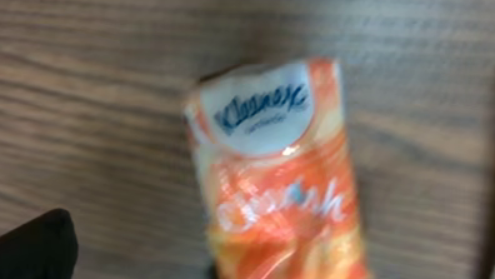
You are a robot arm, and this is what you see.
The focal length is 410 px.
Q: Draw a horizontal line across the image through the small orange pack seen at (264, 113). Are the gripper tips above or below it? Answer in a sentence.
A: The gripper tips appear below the small orange pack seen at (264, 113) in the image.
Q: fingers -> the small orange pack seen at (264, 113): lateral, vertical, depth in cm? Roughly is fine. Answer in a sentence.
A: The move that takes the tool tip to the small orange pack, in its own frame, is 0 cm left, 1 cm up and 4 cm forward.
